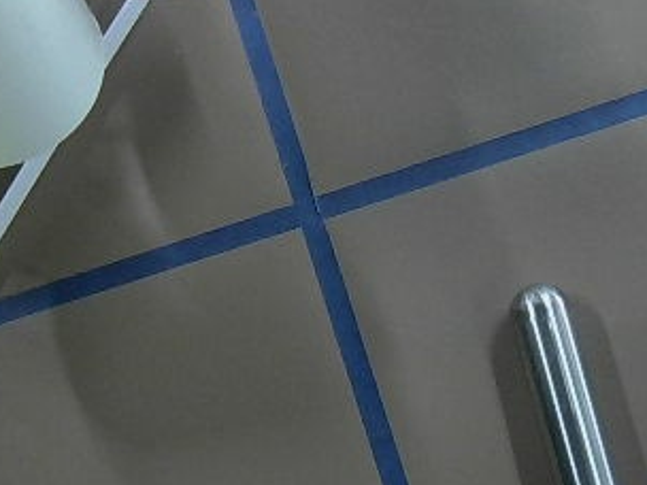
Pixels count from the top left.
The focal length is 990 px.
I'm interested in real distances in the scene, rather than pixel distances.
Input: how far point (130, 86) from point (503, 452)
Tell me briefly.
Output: 21.1 centimetres
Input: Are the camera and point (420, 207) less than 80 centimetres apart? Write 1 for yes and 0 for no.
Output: 1
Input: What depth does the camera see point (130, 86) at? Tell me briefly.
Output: Looks like 41.6 centimetres.
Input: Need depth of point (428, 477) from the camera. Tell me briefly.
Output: Maybe 39.0 centimetres.
